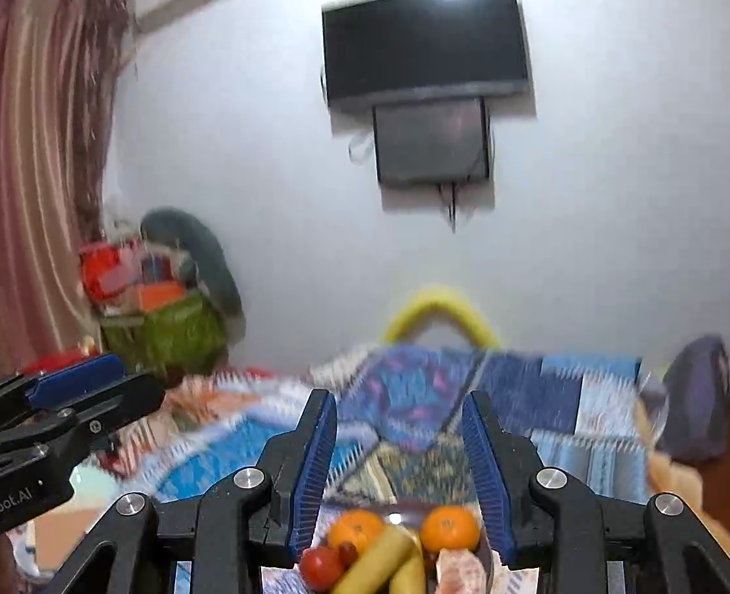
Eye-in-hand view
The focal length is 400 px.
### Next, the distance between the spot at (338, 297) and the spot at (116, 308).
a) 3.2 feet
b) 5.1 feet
a

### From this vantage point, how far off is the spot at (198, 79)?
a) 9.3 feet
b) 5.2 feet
b

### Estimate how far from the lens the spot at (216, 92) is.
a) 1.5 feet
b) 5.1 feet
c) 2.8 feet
b

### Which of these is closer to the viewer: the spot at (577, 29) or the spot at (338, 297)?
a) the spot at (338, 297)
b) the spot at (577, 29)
b

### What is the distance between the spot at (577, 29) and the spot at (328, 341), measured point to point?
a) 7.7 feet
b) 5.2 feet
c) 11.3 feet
b

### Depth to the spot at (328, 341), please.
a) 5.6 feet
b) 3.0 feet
a

